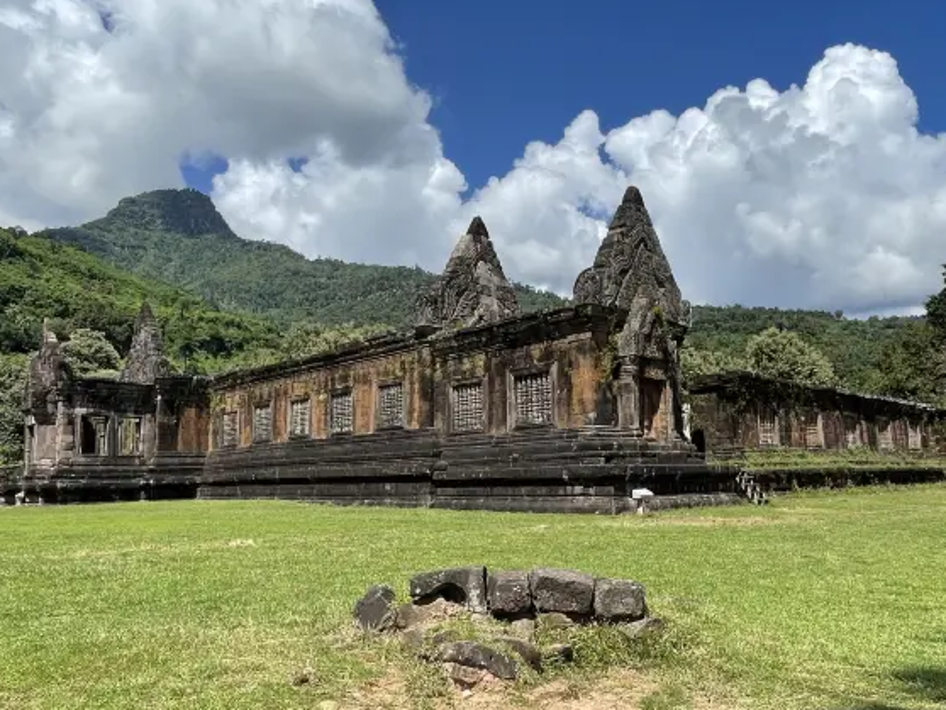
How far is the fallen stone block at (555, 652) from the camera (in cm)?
532.8
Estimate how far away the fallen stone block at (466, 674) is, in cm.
499.2
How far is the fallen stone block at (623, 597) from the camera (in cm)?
577.7
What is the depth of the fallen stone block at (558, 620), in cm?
571.1
